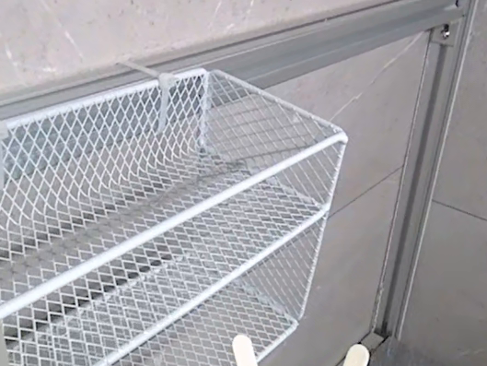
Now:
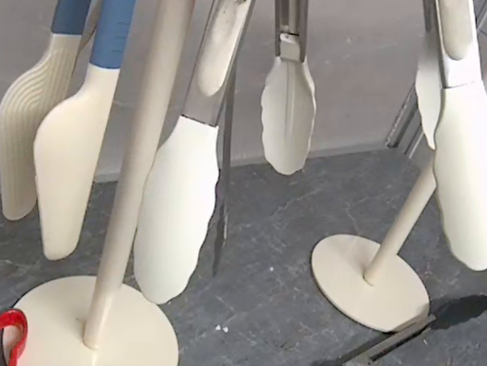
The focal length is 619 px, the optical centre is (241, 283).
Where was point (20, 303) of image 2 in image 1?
out of view
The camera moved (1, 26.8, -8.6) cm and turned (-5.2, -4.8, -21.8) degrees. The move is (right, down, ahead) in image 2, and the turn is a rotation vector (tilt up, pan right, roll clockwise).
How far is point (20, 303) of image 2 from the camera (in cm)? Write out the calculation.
In image 1: out of view, so can't triangulate
Estimated depth: about 50.3 cm
